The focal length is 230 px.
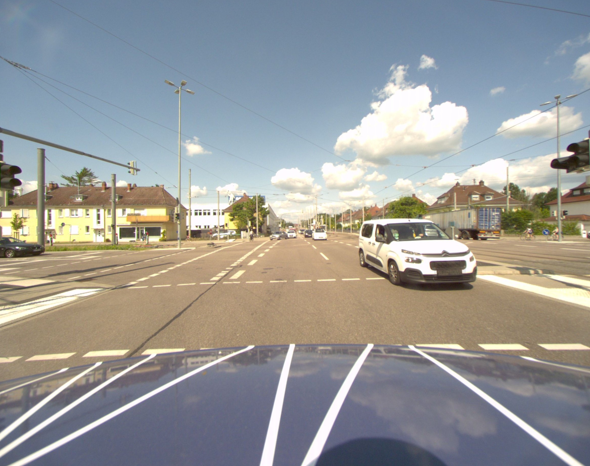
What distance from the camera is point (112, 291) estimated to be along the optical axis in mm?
7178

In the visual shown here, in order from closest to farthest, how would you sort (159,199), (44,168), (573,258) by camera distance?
(573,258)
(44,168)
(159,199)

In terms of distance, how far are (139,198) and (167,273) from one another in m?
39.3

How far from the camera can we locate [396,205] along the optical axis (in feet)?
201

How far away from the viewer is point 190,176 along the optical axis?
38.6 metres

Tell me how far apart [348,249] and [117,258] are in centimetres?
1576

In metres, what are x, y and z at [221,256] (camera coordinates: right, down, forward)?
(-4.59, 1.49, 14.55)

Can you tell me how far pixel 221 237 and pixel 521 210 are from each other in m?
51.4

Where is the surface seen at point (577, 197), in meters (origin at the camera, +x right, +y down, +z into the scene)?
(50.52, -6.36, 41.64)

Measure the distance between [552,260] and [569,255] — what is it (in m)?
2.99

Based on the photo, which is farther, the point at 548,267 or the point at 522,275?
the point at 548,267

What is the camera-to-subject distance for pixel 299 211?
52051mm

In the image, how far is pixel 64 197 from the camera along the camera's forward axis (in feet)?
133

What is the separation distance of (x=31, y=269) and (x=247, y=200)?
4444 centimetres

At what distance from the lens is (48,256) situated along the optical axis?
17.1 m

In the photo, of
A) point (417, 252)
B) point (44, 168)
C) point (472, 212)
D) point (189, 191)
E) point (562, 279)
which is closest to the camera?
point (417, 252)

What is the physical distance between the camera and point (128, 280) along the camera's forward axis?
872 centimetres

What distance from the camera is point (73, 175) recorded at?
181ft

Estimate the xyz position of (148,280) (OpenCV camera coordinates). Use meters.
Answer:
(-5.42, 1.75, 8.54)

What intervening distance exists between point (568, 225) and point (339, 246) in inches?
1668

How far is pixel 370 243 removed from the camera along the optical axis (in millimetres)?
7399

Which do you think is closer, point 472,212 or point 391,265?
point 391,265
